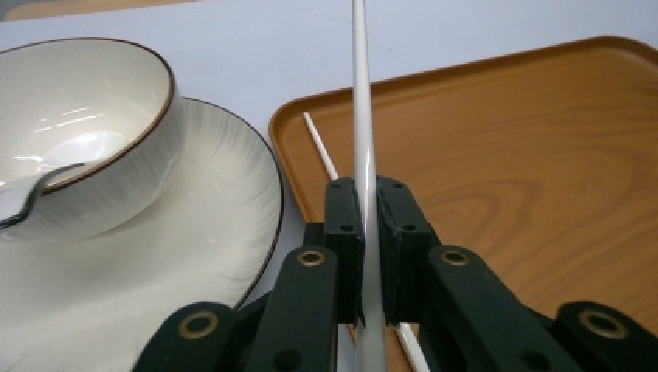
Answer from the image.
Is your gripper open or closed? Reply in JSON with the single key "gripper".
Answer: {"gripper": "closed"}
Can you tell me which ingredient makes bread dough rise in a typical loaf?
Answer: Yeast
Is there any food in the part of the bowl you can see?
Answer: No, the visible part of the bowl looks empty.
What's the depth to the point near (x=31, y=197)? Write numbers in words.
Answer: one hundred one millimetres
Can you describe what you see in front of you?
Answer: A white bowl with a dark rim sits on a white plate on the left, with a piece of shiny cutlery at the bowl's edge. A brown wood-grain tray is on the right, with a thin white stick resting on it. My dark gripper is in the foreground, holding another thin white stick.
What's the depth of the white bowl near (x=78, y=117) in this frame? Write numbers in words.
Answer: one hundred ninety millimetres
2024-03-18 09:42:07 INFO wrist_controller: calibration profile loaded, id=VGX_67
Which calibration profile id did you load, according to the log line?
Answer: VGX_67
